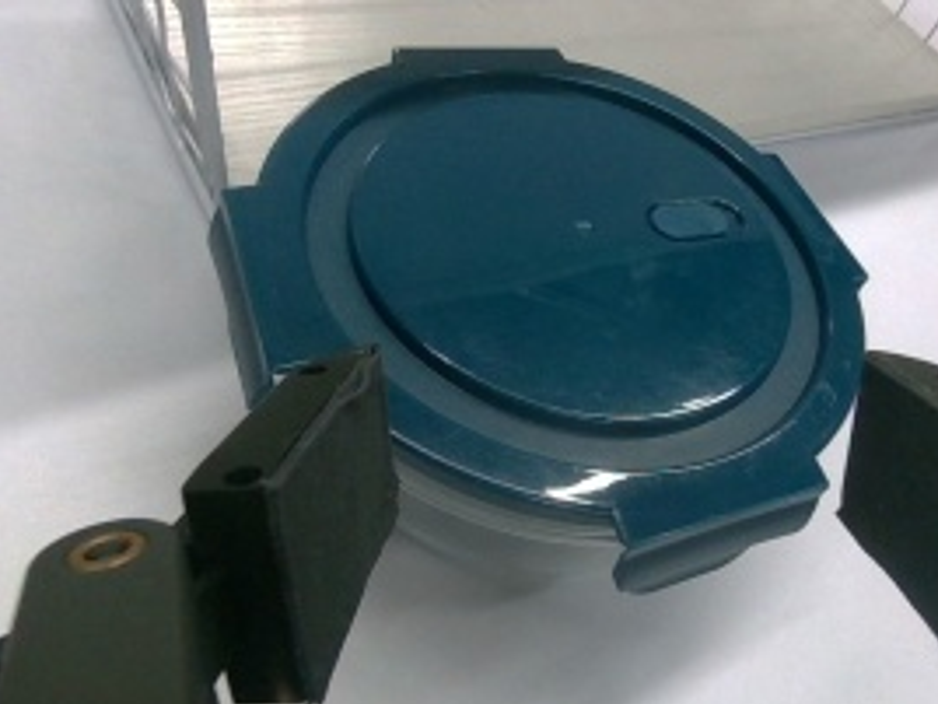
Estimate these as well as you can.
Operator: Set the gripper width for the lid at [505, 218]: how wide is it? Give it in m. Answer in a sentence.
Robot: The breadth of the lid at [505, 218] is about 0.139m.
